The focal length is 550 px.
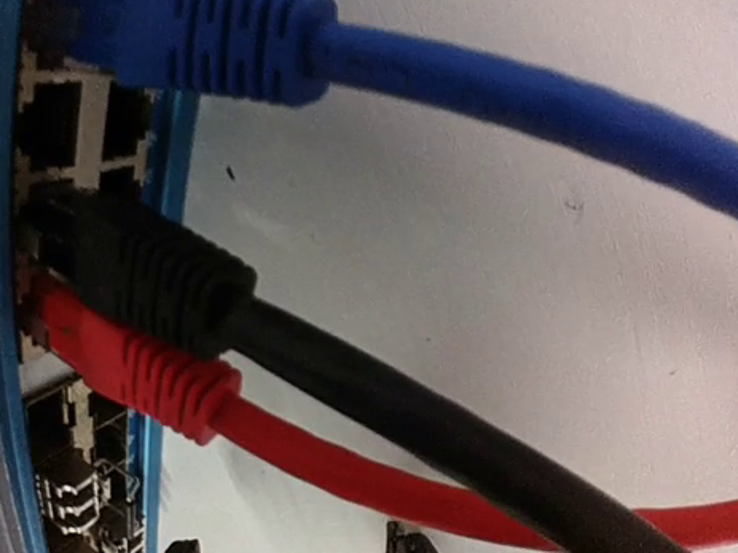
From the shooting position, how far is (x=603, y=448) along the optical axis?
0.075m

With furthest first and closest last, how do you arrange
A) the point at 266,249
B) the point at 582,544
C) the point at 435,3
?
the point at 266,249 > the point at 435,3 > the point at 582,544

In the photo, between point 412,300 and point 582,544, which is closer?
point 582,544

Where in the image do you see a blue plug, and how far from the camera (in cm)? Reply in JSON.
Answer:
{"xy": [185, 39], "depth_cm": 4.8}

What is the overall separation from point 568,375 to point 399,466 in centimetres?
3.3

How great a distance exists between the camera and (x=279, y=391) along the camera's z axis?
0.315ft

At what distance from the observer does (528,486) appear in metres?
0.045

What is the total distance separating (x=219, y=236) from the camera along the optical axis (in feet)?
0.302

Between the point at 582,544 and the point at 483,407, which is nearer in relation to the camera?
the point at 582,544

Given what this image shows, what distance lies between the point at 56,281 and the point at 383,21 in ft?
0.192

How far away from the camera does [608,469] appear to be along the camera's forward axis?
7.5cm

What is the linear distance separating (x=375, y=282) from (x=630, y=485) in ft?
0.167

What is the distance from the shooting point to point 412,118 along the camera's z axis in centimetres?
7.3

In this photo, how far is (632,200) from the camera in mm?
65

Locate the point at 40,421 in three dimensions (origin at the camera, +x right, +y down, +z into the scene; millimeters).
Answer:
(-56, 25, 80)

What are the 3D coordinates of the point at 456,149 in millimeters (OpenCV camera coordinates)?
(12, -17, 72)

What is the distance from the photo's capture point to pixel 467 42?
67 mm
